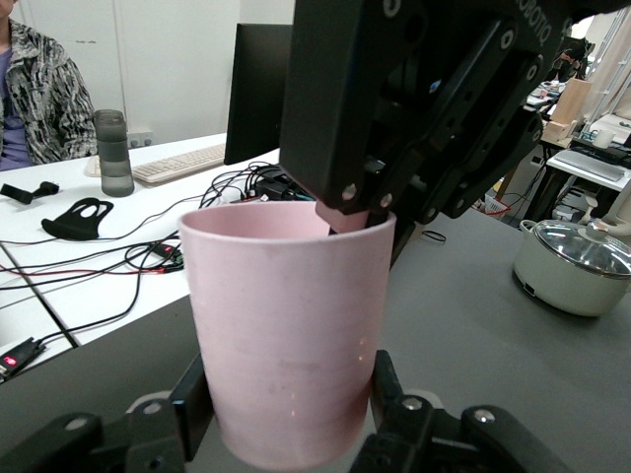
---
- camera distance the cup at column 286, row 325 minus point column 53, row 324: -54.7 centimeters
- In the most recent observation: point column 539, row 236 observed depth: 92.2 centimeters
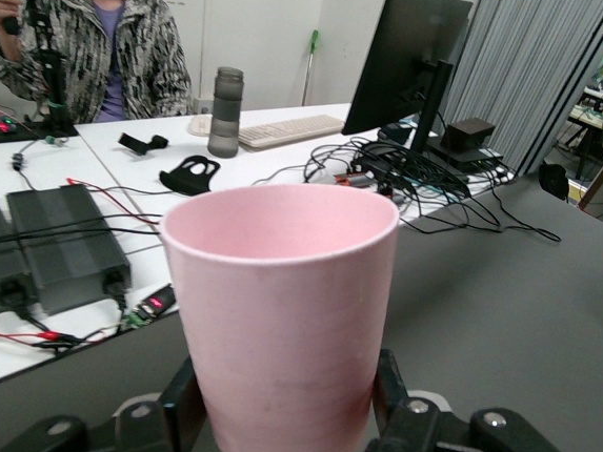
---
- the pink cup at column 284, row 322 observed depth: 9.6 centimeters
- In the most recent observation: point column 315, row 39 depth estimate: 263.9 centimeters
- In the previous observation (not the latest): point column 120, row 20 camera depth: 194.7 centimeters
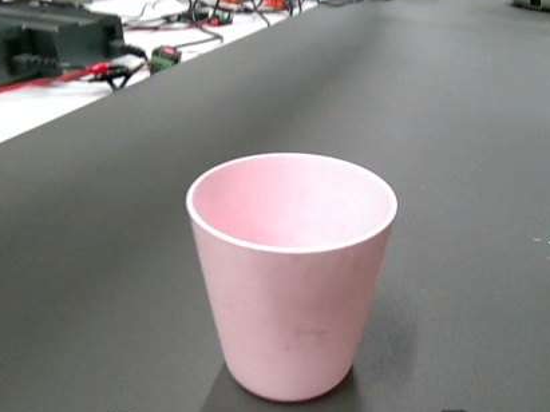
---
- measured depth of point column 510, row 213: 34.9 centimeters
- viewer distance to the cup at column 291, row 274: 16.2 centimeters
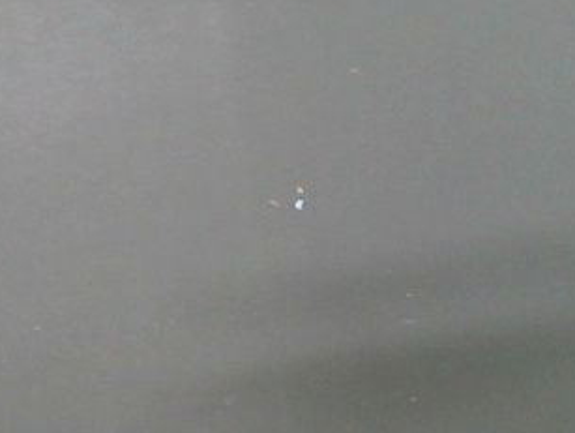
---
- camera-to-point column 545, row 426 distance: 60.8 centimeters
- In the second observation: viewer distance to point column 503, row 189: 123.6 centimeters
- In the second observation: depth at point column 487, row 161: 131.7 centimeters
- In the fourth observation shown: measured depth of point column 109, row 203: 54.2 centimeters
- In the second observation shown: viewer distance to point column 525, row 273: 87.6 centimeters
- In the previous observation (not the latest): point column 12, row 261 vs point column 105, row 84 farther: point column 105, row 84
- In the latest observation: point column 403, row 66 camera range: 55.5 centimeters
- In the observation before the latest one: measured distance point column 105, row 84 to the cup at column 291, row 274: 52.0 centimeters
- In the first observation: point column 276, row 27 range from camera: 85.1 centimeters
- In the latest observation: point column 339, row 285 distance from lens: 57.2 centimeters
